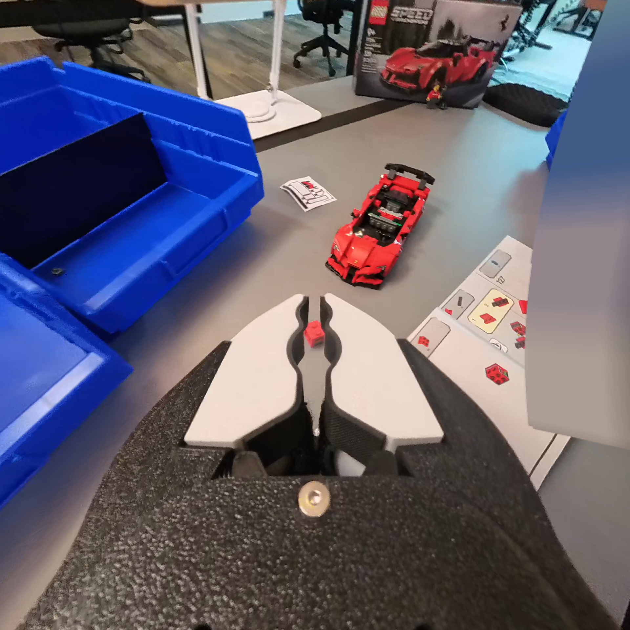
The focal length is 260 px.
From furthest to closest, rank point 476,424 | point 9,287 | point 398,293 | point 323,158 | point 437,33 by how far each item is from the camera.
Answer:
point 437,33, point 323,158, point 398,293, point 9,287, point 476,424

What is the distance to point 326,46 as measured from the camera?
253.1cm

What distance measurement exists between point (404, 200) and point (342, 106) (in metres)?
0.367

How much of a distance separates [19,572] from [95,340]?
0.135 metres

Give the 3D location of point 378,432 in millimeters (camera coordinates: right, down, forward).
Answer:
(16, 29, 65)

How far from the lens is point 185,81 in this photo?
2.327m

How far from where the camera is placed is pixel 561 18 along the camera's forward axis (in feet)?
12.483

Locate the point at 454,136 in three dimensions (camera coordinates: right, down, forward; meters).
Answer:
(0.257, -0.329, 0.486)

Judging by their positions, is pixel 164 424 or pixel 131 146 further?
pixel 131 146

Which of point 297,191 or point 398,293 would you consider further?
point 297,191

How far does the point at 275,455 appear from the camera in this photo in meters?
0.074

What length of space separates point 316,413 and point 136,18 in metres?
1.733

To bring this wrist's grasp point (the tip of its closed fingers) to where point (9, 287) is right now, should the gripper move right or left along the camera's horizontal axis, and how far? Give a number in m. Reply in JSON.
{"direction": "left", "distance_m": 0.171}

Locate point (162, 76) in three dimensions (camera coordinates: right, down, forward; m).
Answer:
(-1.369, -2.139, 2.368)

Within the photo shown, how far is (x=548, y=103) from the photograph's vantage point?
0.545 metres

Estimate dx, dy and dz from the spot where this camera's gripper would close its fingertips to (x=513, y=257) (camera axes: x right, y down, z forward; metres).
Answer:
(0.237, -0.060, 0.171)

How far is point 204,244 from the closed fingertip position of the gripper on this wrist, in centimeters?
15.2

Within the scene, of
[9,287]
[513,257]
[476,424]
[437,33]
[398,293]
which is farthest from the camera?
[437,33]

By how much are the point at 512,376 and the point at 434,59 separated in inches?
24.36

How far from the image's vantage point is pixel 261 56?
9.120ft

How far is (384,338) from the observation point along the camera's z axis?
0.096m

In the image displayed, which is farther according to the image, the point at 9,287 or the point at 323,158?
the point at 323,158

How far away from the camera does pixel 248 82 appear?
93.55 inches

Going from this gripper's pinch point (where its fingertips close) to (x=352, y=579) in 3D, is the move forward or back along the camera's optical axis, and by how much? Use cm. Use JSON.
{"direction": "back", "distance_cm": 10.4}

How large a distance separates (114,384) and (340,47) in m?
3.562

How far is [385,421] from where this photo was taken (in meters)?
0.068

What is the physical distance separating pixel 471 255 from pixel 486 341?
129 mm
